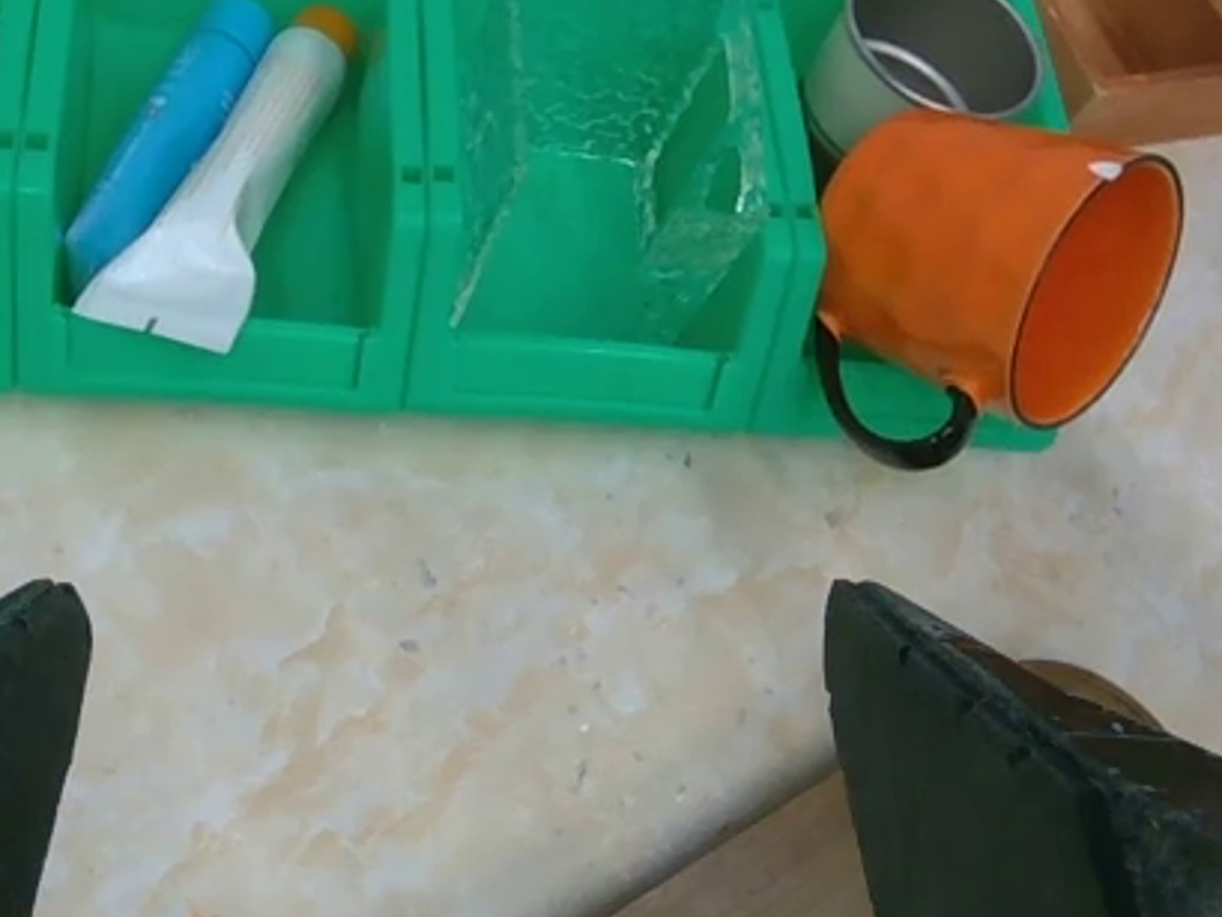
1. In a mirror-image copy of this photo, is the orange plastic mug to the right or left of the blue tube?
Left
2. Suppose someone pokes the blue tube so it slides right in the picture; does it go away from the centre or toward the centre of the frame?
Toward the centre
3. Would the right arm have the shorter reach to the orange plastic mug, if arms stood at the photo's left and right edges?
Yes
